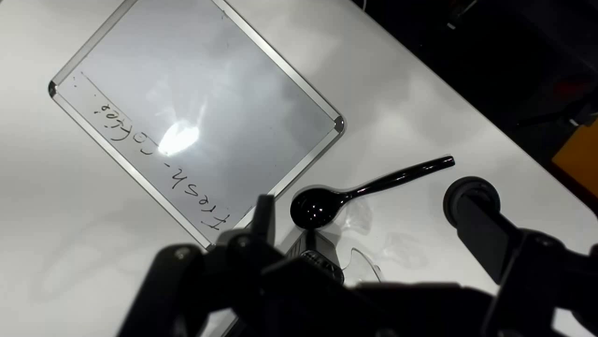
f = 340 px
Q: Compute the depth of pixel (x=393, y=231) in camera coordinates. No need to be exact. Reply in plain English.
A: Pixel (x=393, y=231) appears at a camera distance of 51 cm.
Q: Compute the depth of pixel (x=11, y=245) in camera coordinates. No need to be exact. Reply in plain English.
A: Pixel (x=11, y=245) appears at a camera distance of 53 cm.
Q: Compute the depth of pixel (x=142, y=43) in camera coordinates. No need to be exact. Reply in plain English.
A: Pixel (x=142, y=43) appears at a camera distance of 50 cm.
Q: Compute the depth of pixel (x=70, y=16) in camera coordinates. No need to be exact. Reply in plain English.
A: Pixel (x=70, y=16) appears at a camera distance of 51 cm.
